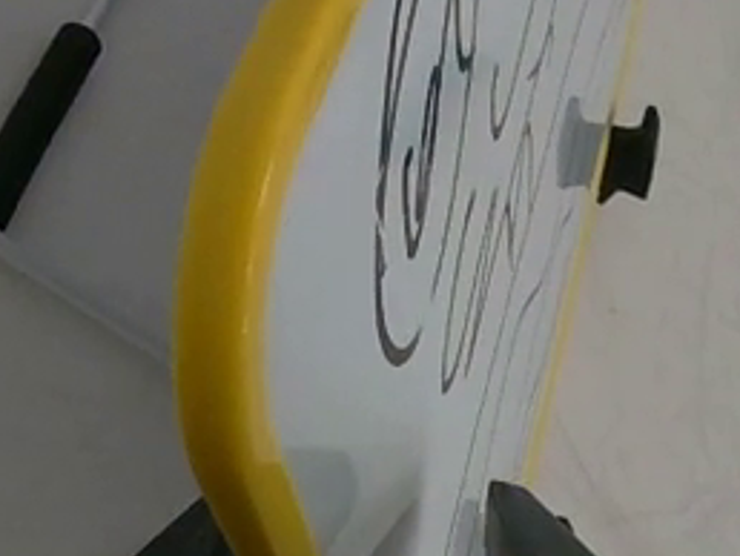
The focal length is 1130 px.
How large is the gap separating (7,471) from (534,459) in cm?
15.3

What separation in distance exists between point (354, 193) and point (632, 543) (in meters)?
0.28

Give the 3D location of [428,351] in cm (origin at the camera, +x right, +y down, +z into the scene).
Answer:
(0.7, 0.9, 14.2)

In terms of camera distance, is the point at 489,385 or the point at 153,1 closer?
the point at 489,385

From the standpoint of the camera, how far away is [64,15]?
0.26 m

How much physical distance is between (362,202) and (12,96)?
0.17 meters

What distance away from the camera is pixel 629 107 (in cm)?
41.9

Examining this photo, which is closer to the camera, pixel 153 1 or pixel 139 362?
pixel 139 362

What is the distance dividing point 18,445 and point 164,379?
0.04 metres

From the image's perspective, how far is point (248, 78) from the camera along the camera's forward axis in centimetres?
8.5

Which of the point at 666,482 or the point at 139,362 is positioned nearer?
the point at 139,362

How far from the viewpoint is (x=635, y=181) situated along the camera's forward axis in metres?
0.37

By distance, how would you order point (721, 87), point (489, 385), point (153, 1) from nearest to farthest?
point (489, 385) → point (153, 1) → point (721, 87)

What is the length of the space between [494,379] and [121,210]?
100 millimetres

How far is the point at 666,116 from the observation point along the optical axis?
1.435 ft

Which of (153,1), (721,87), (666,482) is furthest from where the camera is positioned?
(721,87)

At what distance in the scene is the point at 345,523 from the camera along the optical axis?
11.4 cm

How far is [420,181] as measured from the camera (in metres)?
0.12

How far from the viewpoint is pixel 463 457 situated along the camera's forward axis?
0.600 ft

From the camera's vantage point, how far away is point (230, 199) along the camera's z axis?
0.261 feet

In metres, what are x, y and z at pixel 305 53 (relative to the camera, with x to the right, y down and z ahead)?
(-0.005, -0.017, 0.086)

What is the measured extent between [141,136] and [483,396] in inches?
4.59

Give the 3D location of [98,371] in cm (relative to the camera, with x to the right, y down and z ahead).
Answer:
(-5.8, 2.0, 24.2)
